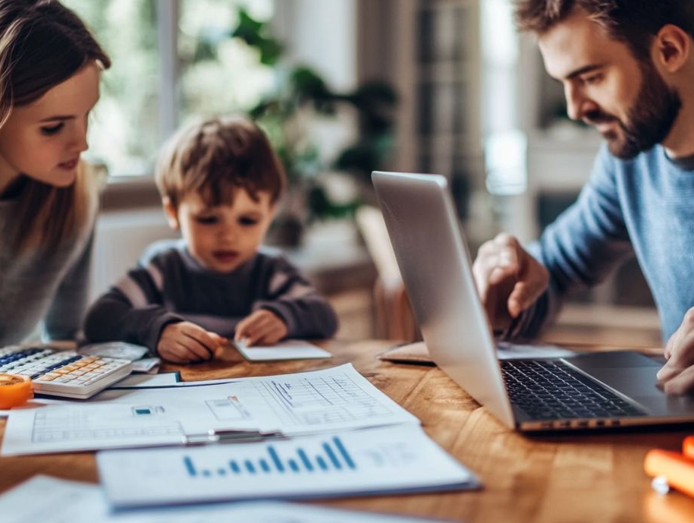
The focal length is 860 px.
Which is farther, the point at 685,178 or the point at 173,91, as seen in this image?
the point at 173,91

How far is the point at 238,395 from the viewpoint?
101 centimetres

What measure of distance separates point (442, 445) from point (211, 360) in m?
0.47

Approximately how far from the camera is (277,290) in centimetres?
154

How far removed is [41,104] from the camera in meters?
1.24

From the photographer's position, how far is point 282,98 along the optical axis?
3240 millimetres

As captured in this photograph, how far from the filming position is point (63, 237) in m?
1.41

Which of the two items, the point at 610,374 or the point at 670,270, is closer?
the point at 610,374

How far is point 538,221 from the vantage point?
4180mm

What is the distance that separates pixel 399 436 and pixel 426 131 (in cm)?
373

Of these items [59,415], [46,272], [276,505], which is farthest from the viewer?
[46,272]

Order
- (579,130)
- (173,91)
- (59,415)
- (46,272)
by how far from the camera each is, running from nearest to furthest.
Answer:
(59,415), (46,272), (173,91), (579,130)

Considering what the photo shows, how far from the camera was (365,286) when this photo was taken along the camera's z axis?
356 cm

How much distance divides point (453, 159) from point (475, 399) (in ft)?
11.4

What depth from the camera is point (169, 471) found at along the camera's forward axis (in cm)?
74

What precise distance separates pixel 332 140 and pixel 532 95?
971 mm

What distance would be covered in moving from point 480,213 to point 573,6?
9.70ft

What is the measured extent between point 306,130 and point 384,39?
43.8 inches

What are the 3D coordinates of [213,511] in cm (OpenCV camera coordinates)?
(-10, 19, 67)

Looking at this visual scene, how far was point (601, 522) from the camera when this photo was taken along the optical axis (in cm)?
69

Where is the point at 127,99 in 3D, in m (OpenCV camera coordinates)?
(-0.80, -0.59, 3.08)

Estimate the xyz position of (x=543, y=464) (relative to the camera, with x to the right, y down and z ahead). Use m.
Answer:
(0.18, 0.19, 0.81)

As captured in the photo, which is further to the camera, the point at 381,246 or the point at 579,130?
the point at 579,130
